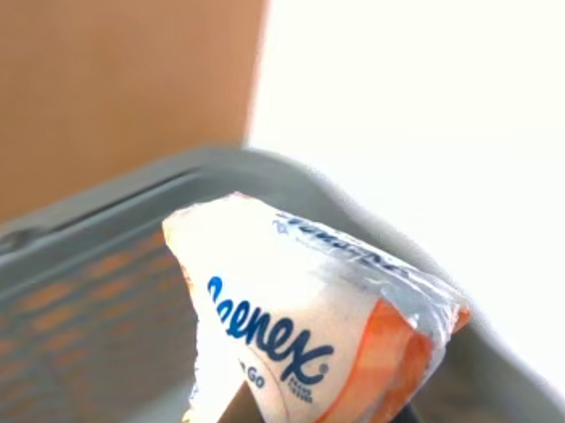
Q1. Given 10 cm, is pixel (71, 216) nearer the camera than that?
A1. no

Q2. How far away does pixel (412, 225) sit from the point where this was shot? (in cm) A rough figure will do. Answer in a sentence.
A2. Pixel (412, 225) sits 54 cm from the camera.

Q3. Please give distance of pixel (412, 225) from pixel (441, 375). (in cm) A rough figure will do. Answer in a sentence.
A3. From pixel (412, 225) to pixel (441, 375) it is 16 cm.

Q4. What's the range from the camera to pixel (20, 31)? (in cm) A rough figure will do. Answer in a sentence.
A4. From the viewpoint of this photo, pixel (20, 31) is 37 cm away.

